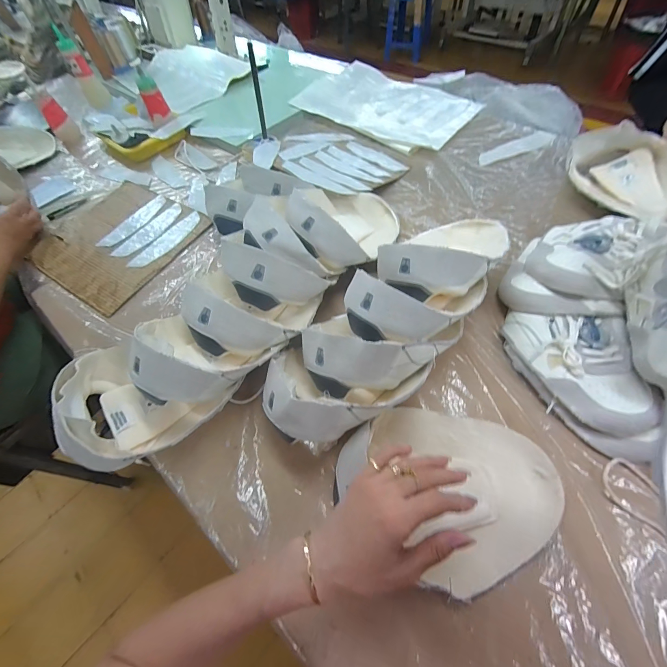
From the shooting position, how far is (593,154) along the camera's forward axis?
62.2 cm

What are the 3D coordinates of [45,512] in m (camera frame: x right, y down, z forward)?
(-0.921, 0.573, 1.023)

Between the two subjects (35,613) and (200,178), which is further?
(35,613)

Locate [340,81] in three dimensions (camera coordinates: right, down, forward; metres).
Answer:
(0.019, -0.715, 0.910)

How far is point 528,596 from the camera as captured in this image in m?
0.325

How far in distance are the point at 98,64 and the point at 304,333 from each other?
124.0 cm

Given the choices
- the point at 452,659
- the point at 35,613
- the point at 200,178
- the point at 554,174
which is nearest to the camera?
the point at 452,659

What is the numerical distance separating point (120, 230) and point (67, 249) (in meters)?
0.103

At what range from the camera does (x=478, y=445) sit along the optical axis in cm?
39.1

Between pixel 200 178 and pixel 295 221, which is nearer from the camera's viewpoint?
pixel 295 221

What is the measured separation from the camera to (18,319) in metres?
0.656

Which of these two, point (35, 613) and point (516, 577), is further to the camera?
point (35, 613)

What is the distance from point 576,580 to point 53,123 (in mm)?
1362

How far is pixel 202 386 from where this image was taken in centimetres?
36.9

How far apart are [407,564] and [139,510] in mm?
1109

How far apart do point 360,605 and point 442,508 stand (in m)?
0.177

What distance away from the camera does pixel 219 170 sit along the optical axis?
765 millimetres

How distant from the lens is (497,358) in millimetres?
456

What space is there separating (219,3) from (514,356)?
4.134 ft

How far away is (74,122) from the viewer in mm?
889

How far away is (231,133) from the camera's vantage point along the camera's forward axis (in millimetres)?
816

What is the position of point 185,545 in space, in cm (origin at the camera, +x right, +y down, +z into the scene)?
(-45.1, 64.4, 97.2)

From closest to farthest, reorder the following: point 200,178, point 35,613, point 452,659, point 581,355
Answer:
1. point 452,659
2. point 581,355
3. point 200,178
4. point 35,613
